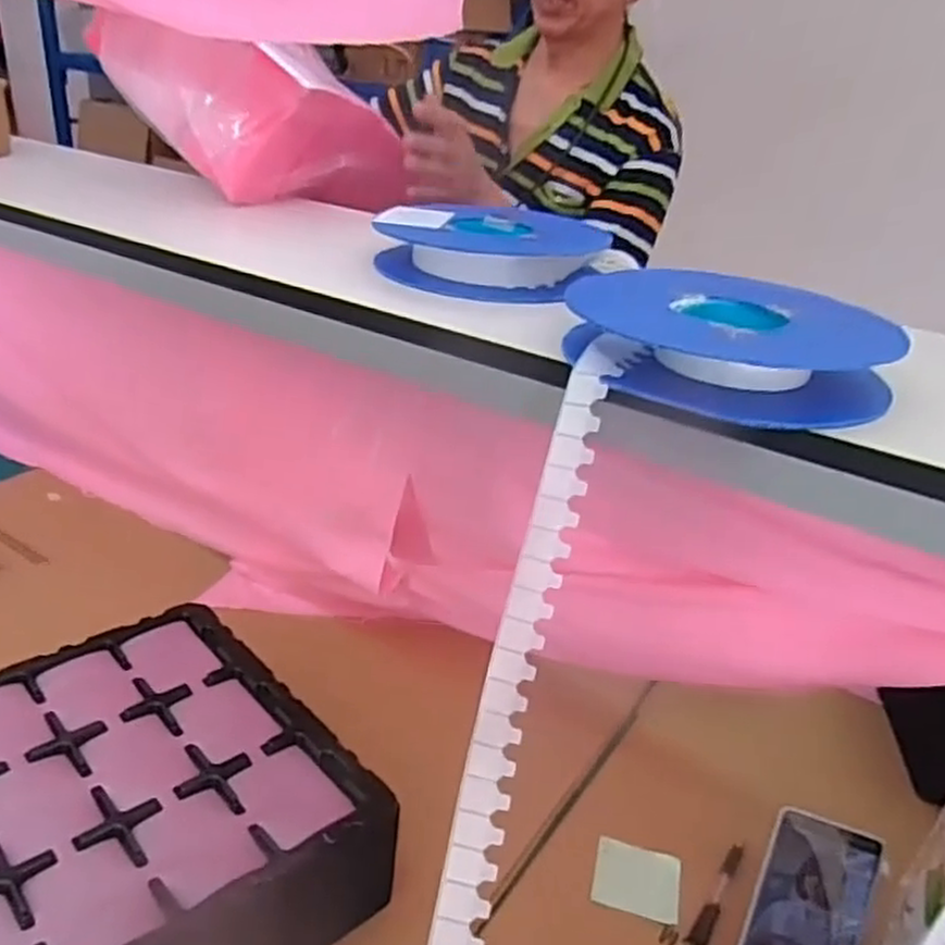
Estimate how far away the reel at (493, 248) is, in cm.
73.2
